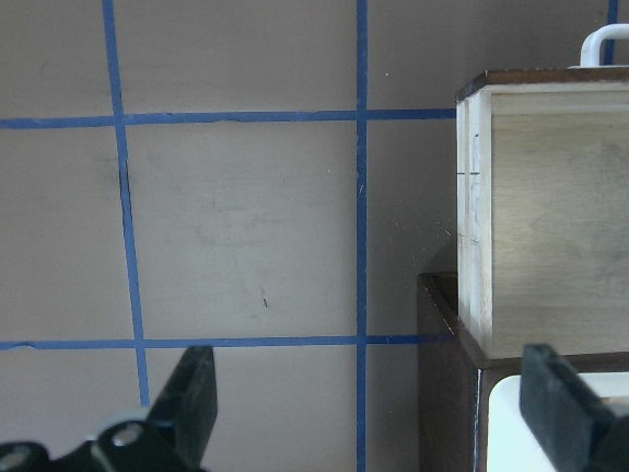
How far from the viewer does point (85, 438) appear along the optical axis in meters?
0.575

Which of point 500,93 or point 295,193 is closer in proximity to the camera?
point 500,93

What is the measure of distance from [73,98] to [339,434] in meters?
0.443

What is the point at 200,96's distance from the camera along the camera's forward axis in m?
0.496

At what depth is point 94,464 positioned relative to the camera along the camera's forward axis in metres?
0.094

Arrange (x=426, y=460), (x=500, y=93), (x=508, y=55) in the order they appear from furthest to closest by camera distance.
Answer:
1. (x=426, y=460)
2. (x=508, y=55)
3. (x=500, y=93)

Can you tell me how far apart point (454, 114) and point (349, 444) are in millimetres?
370

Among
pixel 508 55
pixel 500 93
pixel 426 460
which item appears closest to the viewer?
pixel 500 93

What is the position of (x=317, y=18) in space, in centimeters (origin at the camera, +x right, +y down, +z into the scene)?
(0.3, -20.5, 47.8)

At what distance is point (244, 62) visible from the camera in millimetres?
489

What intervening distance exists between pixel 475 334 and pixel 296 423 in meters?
0.277

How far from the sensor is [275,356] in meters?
0.550

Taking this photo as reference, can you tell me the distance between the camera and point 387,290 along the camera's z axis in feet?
1.745

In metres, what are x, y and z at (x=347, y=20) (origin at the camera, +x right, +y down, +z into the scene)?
(0.031, -0.204, 0.478)

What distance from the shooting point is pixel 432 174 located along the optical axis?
0.506m

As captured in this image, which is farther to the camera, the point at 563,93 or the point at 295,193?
the point at 295,193

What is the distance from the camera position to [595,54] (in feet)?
1.137

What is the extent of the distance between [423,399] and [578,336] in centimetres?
17.5

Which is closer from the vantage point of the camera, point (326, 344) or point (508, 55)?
point (508, 55)

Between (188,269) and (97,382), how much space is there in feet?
0.536

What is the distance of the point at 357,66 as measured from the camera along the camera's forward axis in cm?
48.7

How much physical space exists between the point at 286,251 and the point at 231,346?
120 millimetres

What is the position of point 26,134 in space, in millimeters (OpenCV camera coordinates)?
(-282, -100, 508)
